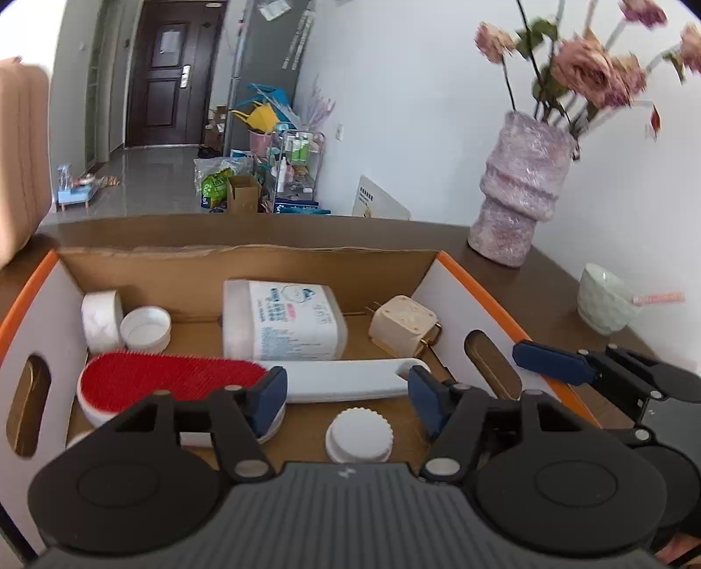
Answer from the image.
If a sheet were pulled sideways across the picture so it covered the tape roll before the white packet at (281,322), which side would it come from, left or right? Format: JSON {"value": "left"}
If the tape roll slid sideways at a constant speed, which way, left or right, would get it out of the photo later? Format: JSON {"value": "right"}
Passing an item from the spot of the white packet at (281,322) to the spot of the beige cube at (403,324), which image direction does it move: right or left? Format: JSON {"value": "right"}
